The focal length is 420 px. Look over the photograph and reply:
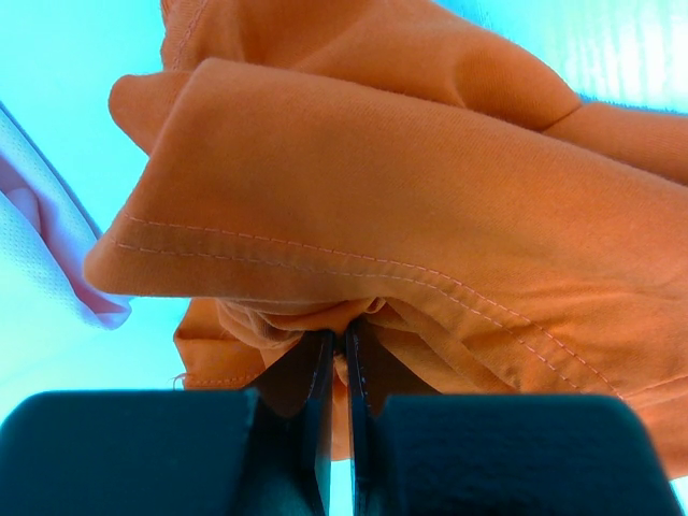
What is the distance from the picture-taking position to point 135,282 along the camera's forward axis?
9.9 centimetres

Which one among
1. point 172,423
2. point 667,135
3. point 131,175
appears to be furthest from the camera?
point 131,175

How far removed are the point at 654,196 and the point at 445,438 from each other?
10.3 cm

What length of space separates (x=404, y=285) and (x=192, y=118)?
67 millimetres

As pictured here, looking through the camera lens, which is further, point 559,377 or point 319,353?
point 559,377

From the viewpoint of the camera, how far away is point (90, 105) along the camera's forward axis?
0.155m

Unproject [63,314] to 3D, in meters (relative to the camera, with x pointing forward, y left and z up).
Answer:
(0.162, 0.110, -0.019)

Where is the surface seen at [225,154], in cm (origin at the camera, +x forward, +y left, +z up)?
(9.3, 2.7, 2.4)

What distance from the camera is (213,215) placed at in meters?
0.099

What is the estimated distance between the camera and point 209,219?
9.9 cm

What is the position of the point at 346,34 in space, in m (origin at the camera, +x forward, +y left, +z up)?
(0.110, 0.000, 0.061)

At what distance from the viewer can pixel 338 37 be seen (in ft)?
0.370

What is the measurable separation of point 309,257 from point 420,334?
0.046m

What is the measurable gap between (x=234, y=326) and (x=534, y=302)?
0.304 ft

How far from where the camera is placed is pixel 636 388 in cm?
13.0

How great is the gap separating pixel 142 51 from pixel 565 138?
137mm

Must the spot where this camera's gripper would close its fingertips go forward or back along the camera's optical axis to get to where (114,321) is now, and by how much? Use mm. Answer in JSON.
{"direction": "forward", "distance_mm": 21}

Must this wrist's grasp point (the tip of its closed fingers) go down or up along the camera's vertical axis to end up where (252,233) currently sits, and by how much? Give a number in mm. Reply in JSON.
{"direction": "up", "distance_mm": 25}

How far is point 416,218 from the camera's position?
104 mm

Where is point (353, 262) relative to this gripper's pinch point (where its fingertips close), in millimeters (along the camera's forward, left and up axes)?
(-39, -4, 18)

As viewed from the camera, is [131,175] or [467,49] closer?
[467,49]

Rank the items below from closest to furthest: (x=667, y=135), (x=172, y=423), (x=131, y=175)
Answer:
1. (x=172, y=423)
2. (x=667, y=135)
3. (x=131, y=175)

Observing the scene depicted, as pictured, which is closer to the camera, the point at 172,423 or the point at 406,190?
the point at 172,423

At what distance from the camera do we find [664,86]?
4.47 inches

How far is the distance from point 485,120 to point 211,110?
6.2 centimetres

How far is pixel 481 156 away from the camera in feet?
0.317

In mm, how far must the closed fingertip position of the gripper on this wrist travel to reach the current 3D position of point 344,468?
108
